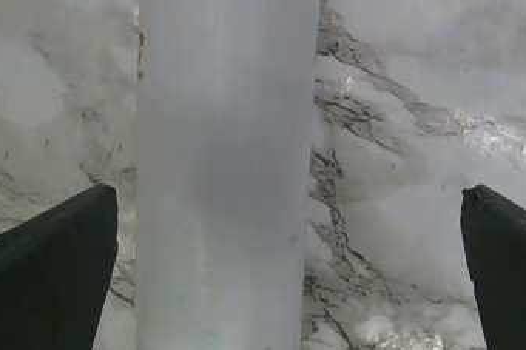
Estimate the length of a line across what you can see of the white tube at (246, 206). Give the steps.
True size ~ 5.9 cm
Opposite edges: (137, 205), (305, 208)
Size in pixels = sqrt((305 - 137)**2 + (208 - 205)**2) = 168 px
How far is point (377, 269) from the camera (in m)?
0.271
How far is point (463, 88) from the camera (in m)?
0.261
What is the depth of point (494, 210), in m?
0.124
